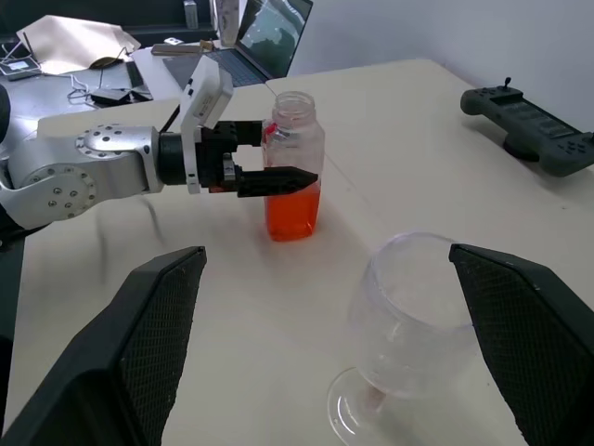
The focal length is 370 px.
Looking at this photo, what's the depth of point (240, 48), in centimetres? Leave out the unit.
118.8
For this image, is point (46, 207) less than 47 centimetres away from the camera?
yes
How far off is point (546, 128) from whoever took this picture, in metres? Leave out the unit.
0.520
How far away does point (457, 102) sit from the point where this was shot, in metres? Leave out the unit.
0.674
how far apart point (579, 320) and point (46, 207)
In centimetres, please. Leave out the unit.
35.2
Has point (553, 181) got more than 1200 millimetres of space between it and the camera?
no
